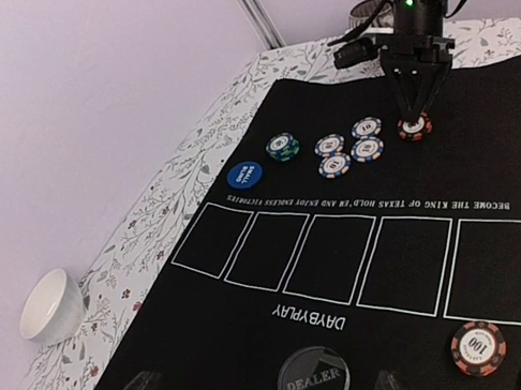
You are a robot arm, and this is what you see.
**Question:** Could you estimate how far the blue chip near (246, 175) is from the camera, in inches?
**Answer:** 19.1 inches

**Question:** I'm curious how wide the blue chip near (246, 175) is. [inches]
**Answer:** 1.9 inches

